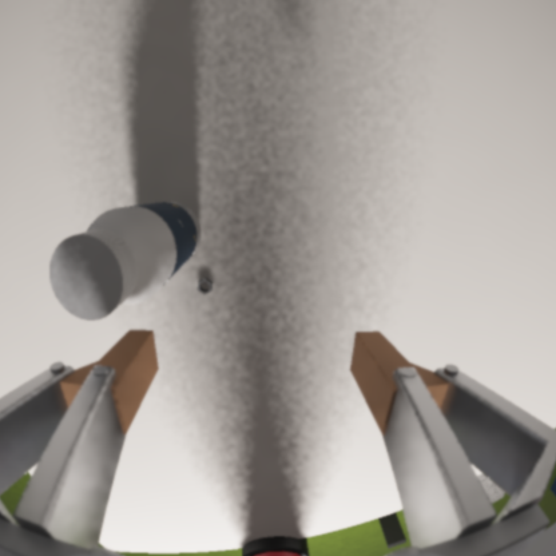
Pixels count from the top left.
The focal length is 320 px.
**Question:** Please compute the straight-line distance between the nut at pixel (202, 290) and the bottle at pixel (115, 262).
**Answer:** 11.9 cm

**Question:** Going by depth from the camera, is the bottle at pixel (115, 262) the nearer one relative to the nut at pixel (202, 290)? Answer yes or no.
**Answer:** yes

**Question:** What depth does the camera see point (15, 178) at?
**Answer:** 17.8 cm

